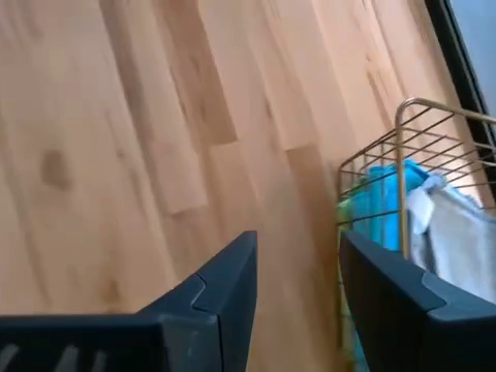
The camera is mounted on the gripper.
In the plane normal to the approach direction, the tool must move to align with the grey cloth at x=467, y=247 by 18.5 cm to the right and 11.4 cm down.
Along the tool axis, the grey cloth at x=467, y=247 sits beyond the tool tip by 19.0 cm.
